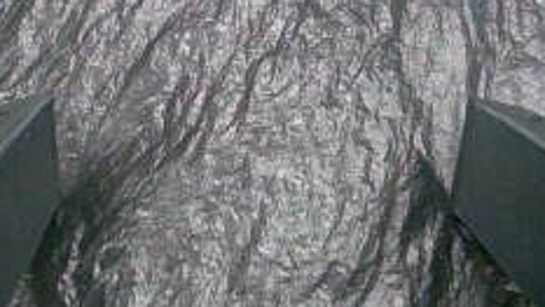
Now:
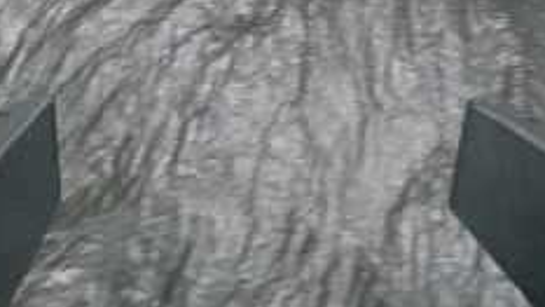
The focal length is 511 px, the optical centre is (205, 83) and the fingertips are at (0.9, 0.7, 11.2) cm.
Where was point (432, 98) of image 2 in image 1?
out of view
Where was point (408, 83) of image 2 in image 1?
[527, 26]
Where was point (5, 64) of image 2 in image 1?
out of view
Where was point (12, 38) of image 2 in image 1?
out of view
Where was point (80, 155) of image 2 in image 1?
[125, 102]
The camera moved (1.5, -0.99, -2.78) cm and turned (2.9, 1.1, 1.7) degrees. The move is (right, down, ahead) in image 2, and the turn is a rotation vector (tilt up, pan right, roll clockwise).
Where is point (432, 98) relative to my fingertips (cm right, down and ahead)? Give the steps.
In image 1: out of view, so can't triangulate
Depth ≈ 15.1 cm
Right of the camera = (x − centre x) × depth ÷ focal length = (432 − 205) × 15.1 ÷ 511 = 6.7 cm
Down from the camera = (y − centre y) × depth ÷ focal length = (98 − 83) × 15.1 ÷ 511 = 0.4 cm
From the fingertips = (right, down, depth) − fingertips = (6.7, 0.4, 15.1) − (0.9, 0.7, 11.2) = (5.8, -0.3, 3.9) cm
Between the fingers? no
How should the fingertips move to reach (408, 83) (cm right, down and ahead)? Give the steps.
In image 1: (527, 26)
Lens distortion: small
Corrected for the turn = (527, 26) rotated by (-2.9, -1.1, -1.7) degrees = (511, 43)
Shift in x = 511 − 408 = 103 px
Pixels from centre = 511 − 205 = 306 px
Depth = (focal length × move right − pixels from centre × move ahead) ÷ shift = (511 × 1.5 − 306 × (-2.78)) ÷ 103 = (766.5 − (-850.68)) ÷ 103 = 1617.18 ÷ 103 = 15.7 cm
Right of the camera = (x − centre x) × depth ÷ focal length = (408 − 205) × 15.7 ÷ 511 = 6.2 cm
Down from the camera = (y − centre y) × depth ÷ focal length = (83 − 83) × 15.7 ÷ 511 = 0.0 cm
From the fingertips = (right, down, depth) − fingertips = (6.2, 0.0, 15.7) − (0.9, 0.7, 11.2) = (5.3, -0.7, 4.5) cm
Between the fingers? no
